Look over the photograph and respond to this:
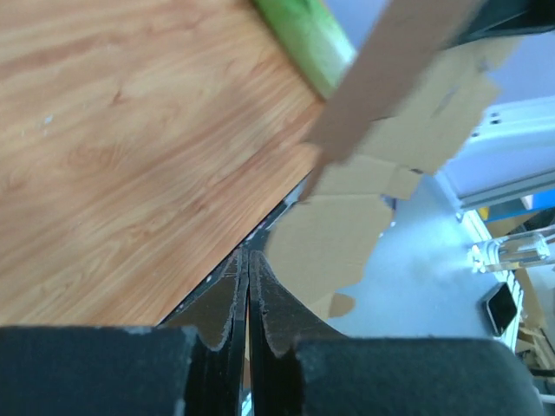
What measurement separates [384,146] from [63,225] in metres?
0.27

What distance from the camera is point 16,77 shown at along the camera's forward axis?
320mm

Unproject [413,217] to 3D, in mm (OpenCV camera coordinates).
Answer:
(246, 18, 702)

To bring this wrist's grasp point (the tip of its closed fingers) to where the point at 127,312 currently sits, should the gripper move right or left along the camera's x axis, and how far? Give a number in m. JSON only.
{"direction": "left", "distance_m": 0.124}

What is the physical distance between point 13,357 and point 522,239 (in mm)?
914

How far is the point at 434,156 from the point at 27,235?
0.32 m

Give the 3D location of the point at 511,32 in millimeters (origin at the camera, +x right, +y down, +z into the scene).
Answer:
(117, -88, 196)

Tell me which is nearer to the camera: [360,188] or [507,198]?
[360,188]

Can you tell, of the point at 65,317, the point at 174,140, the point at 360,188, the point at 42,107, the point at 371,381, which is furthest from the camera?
the point at 174,140

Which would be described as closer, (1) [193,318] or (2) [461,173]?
(1) [193,318]

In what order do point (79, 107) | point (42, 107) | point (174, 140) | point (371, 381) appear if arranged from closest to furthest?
point (371, 381), point (42, 107), point (79, 107), point (174, 140)

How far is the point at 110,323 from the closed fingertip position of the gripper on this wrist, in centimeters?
23.1

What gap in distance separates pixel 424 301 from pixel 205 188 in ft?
1.44

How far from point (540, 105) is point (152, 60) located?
0.46 metres

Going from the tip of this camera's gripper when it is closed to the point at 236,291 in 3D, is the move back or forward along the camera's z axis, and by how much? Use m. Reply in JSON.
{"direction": "back", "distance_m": 0.051}

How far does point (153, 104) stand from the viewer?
0.41m

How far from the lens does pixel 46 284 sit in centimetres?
29.3

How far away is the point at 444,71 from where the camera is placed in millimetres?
220

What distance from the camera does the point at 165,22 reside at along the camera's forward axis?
449 mm

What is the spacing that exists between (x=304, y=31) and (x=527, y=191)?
550 millimetres

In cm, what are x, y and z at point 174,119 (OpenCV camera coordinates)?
(-11.7, -10.1, 42.0)

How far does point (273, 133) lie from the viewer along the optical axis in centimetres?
52.1

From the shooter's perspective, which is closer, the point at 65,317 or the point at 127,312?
the point at 65,317

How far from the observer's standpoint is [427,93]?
22.3 centimetres

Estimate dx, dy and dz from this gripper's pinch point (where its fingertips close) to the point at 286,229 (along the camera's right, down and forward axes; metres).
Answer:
(0.016, -0.009, 0.033)

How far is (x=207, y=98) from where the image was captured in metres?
0.46

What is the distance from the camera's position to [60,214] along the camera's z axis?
31.3 centimetres
